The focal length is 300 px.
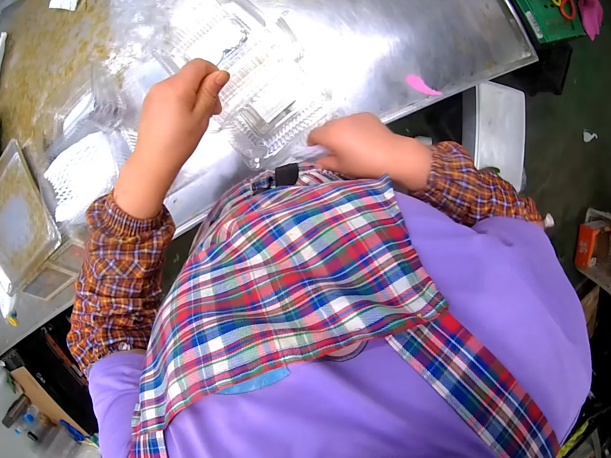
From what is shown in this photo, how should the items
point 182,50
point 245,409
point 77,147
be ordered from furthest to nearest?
point 182,50, point 77,147, point 245,409

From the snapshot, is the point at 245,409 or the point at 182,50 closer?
the point at 245,409

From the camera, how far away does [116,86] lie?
15.92 inches

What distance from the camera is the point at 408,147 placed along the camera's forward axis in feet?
1.018

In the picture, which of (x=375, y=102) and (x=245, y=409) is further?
(x=375, y=102)

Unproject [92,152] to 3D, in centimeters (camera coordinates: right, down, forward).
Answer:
(-32.2, -12.4, 35.6)

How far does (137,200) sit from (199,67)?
0.447ft

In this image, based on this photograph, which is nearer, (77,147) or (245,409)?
(245,409)

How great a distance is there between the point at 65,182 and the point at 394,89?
0.565 meters

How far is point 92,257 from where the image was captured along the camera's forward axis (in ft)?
0.794

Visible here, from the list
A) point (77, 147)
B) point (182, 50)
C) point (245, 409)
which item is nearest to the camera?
point (245, 409)

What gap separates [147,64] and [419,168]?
1.584ft

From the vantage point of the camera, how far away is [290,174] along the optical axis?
0.386 m

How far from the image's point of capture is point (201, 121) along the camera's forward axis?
0.806ft

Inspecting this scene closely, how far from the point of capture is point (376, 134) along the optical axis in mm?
321

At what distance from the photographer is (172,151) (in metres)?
0.229

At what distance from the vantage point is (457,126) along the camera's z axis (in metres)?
1.003

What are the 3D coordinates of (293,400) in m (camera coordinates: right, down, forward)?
(-0.005, 0.098, 0.148)

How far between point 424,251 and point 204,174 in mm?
397

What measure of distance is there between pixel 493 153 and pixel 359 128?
928 millimetres

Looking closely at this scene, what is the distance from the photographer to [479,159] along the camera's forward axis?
915mm

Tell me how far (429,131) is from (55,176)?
1.211 meters

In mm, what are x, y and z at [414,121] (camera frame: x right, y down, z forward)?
(456, -440, 1099)
